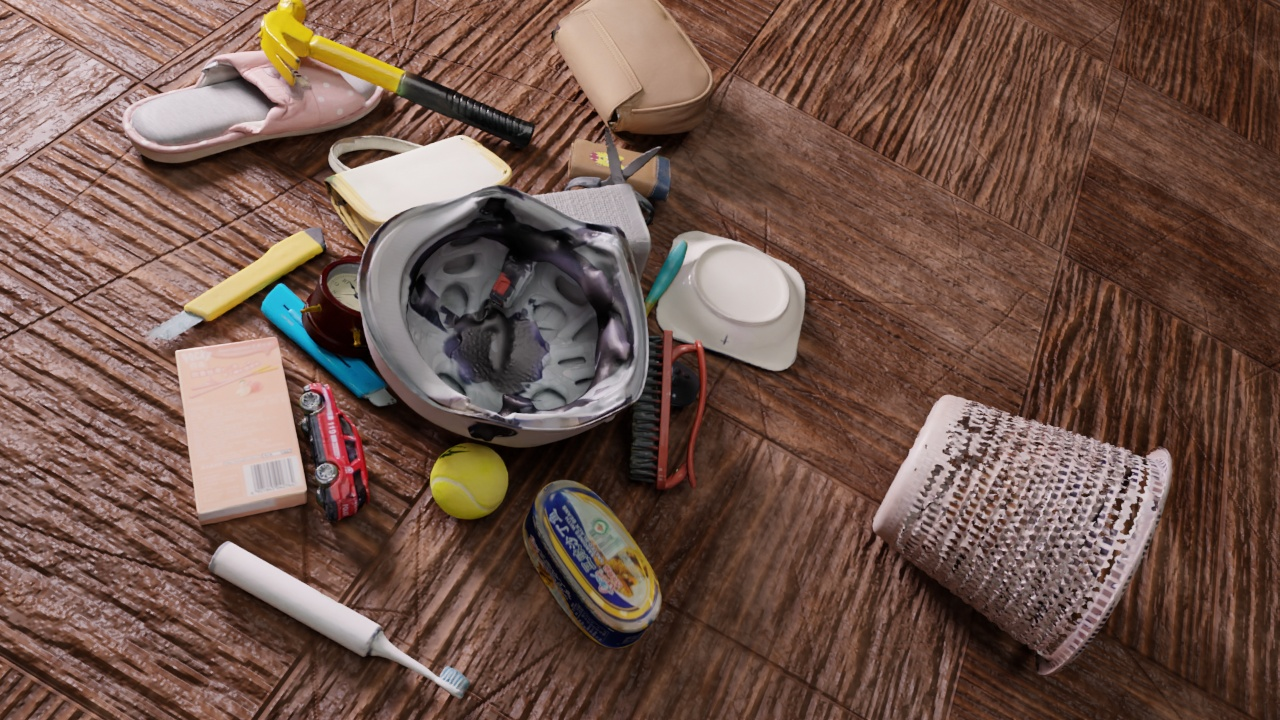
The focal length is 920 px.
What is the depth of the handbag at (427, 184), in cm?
95.7
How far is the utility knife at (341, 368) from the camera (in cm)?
84.4
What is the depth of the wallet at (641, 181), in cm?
104.2
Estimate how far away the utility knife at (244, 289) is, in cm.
85.9
